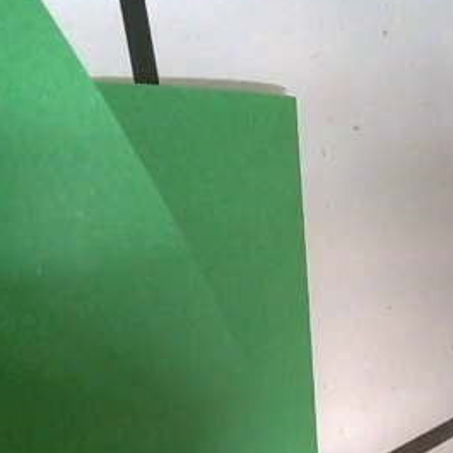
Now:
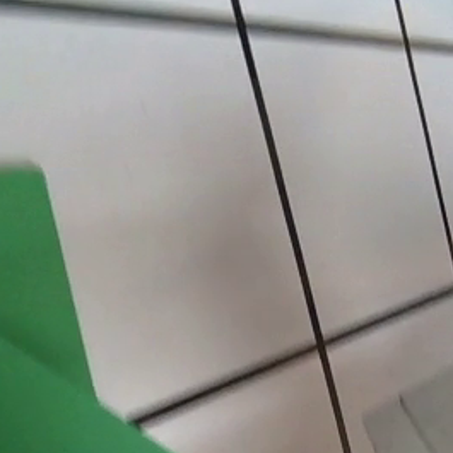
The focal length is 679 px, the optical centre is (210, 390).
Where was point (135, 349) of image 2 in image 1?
[336, 380]
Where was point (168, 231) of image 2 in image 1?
[394, 207]
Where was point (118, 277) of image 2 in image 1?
[327, 274]
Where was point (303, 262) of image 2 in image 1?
out of view
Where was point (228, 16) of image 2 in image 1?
out of view
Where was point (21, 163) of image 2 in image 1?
[219, 86]
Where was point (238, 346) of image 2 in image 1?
out of view
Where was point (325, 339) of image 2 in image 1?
out of view
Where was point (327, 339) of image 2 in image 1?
out of view
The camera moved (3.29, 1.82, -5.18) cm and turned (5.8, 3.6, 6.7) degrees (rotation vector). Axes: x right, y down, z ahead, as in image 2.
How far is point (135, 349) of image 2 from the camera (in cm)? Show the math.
In image 1: (336, 380)
Lens distortion: small
With the camera's turn undone = (336, 380) rotated by (-5.8, -3.6, -6.7) degrees = (295, 436)
Parallax in x = 295 − 135 = 160 px
Pixels from centre = 295 − 210 = 85 px
Depth = (focal length × move right − pixels from centre × move ahead) ÷ parallax = (679 × 3.29 − 85 × (-5.18)) ÷ 160 = (2233.91 − (-440.3)) ÷ 160 = 2674.21 ÷ 160 = 16.7 cm
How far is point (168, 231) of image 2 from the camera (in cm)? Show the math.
In image 1: (394, 207)
Lens distortion: small
With the camera's turn undone = (394, 207) rotated by (-5.8, -3.6, -6.7) degrees = (328, 264)
Parallax in x = 328 − 168 = 160 px
Pixels from centre = 328 − 210 = 118 px
Depth = (focal length × move right − pixels from centre × move ahead) ÷ parallax = (679 × 3.29 − 118 × (-5.18)) ÷ 160 = (2233.91 − (-611.24)) ÷ 160 = 2845.15 ÷ 160 = 17.8 cm
